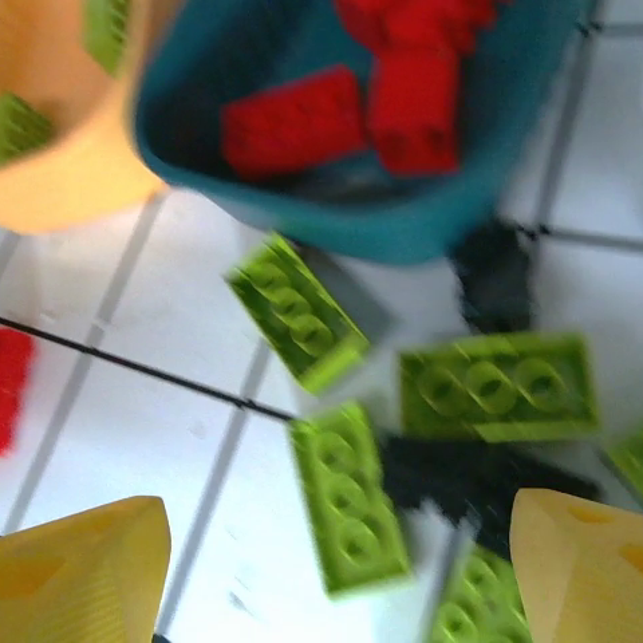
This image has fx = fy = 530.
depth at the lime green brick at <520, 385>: 17.6 cm
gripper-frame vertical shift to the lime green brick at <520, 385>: 2.3 cm down
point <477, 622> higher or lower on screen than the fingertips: lower
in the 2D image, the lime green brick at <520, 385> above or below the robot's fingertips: above
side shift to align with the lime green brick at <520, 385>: 6.3 cm to the right
